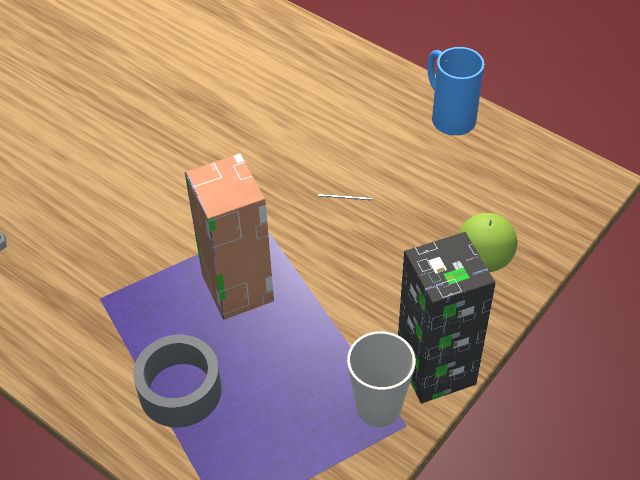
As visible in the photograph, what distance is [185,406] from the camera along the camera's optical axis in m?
1.251

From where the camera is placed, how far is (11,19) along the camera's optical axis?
1751mm

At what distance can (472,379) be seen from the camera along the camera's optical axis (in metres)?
1.302

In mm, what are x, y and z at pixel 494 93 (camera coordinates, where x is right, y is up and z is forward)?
(429, 360, 2660)

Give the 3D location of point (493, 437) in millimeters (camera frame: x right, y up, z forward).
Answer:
(333, -379, 2079)

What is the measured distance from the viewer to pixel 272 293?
1382 mm

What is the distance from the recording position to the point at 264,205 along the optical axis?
1245 mm

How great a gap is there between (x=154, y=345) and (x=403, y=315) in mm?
302

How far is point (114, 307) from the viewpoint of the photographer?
4.578ft

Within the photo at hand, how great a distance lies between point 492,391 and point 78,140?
997mm

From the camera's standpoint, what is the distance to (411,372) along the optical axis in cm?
120.4

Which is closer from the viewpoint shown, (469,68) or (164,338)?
(164,338)

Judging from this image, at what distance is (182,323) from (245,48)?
521mm

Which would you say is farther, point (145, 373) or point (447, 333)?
point (145, 373)

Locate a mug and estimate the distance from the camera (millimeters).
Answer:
(455, 91), 1507 millimeters

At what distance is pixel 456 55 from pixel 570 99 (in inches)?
46.70

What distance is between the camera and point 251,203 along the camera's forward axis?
123.3 centimetres

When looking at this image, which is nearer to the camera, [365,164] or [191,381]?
[191,381]
